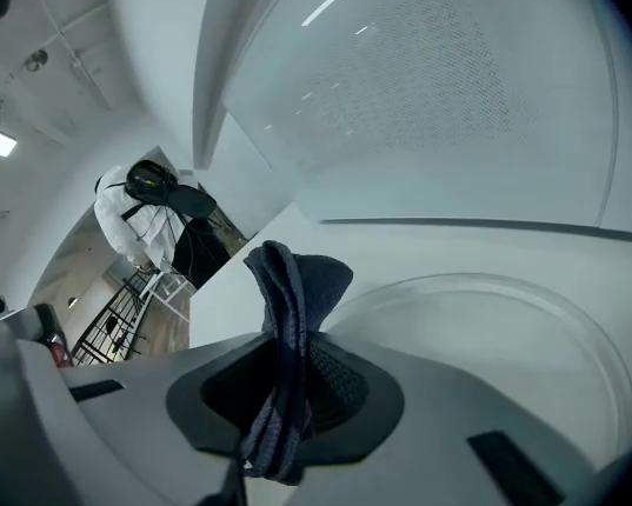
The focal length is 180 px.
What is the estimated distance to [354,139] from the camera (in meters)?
0.15

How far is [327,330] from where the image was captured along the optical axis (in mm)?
155

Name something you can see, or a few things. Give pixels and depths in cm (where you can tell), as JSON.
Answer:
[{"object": "cloth", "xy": [290, 288], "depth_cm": 9.4}, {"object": "plate", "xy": [504, 347]}]

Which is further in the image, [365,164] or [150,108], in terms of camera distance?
[150,108]

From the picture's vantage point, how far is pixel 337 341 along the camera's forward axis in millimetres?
84

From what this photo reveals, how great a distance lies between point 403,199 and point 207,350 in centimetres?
19.7

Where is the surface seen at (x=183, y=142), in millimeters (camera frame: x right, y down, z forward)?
(-1516, -1292, 1501)

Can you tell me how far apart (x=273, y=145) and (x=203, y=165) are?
2.68 metres

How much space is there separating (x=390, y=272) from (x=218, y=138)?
68.82 inches

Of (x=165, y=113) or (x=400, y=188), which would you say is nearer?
(x=400, y=188)

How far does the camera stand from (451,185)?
12.7 centimetres

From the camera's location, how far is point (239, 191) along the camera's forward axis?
1.73 metres

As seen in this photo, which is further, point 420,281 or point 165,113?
point 165,113

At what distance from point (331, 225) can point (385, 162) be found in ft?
0.51

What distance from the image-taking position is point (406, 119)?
0.359 ft

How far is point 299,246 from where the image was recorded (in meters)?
0.30

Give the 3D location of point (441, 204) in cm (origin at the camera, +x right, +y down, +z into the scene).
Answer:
(11.6, -4.3, 14.5)

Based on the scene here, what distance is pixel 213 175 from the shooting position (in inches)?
79.21
